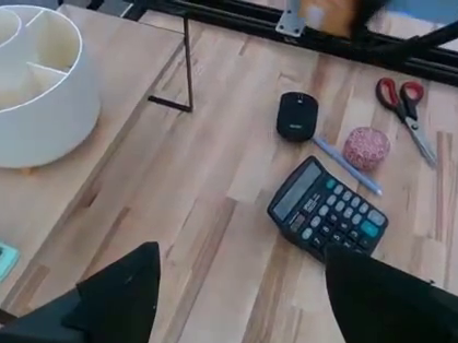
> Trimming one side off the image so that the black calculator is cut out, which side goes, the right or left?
Right.
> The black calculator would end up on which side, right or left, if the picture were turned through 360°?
Right.
